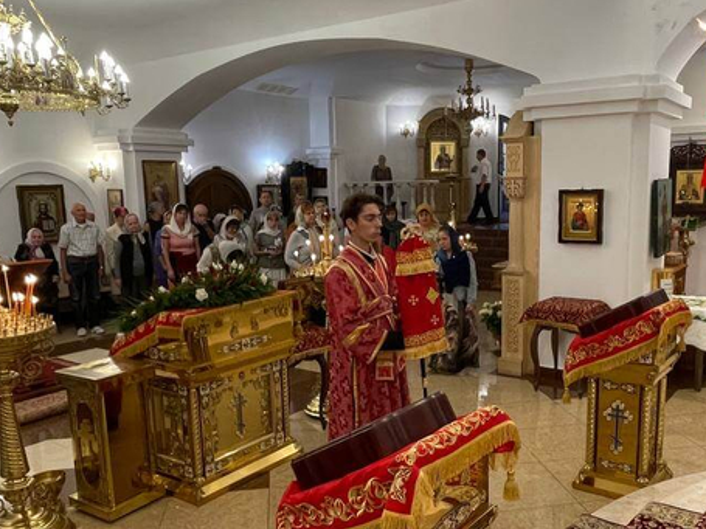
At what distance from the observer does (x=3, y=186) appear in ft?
37.5

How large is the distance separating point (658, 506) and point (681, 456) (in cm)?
167

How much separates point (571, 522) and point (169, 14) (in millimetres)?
8402

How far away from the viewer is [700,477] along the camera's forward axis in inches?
146

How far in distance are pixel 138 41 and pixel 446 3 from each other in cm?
537

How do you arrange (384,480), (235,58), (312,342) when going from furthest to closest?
(235,58), (312,342), (384,480)

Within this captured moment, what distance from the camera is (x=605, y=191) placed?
6.62 m

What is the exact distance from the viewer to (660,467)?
169 inches

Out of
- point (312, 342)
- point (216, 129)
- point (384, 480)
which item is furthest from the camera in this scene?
point (216, 129)

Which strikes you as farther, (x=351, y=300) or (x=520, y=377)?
(x=520, y=377)

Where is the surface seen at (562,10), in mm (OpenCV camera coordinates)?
(2232, -2662, 6699)

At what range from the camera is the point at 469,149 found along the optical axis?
17.8m

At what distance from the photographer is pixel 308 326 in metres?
6.13

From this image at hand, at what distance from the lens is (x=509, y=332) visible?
7.42 m

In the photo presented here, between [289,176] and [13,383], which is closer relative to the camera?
[13,383]

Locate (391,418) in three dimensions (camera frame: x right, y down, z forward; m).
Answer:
(0.14, 0.54, 2.18)

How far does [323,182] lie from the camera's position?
56.1ft

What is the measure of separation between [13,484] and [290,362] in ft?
7.17

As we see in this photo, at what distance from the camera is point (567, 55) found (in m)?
6.72

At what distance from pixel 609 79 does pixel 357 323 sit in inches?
159

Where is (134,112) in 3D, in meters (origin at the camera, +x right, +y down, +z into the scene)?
(-3.66, -2.54, 11.34)

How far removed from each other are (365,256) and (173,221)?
20.4 feet
